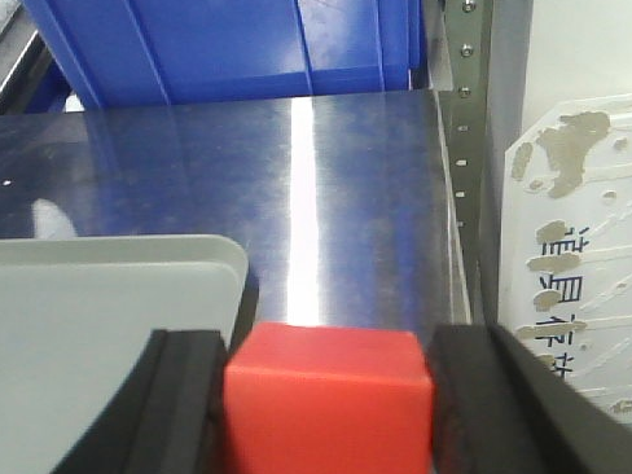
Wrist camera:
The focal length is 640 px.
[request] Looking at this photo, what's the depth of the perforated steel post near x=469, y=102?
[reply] I'd estimate 0.719 m.
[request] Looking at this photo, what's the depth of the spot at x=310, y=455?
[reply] I'd estimate 0.105 m.
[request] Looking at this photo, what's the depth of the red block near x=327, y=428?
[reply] I'd estimate 0.104 m.
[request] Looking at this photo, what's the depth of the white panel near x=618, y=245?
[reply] I'd estimate 0.913 m.
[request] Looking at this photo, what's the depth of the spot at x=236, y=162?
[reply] I'd estimate 0.499 m.
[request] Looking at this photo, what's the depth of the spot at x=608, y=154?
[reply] I'd estimate 0.817 m.
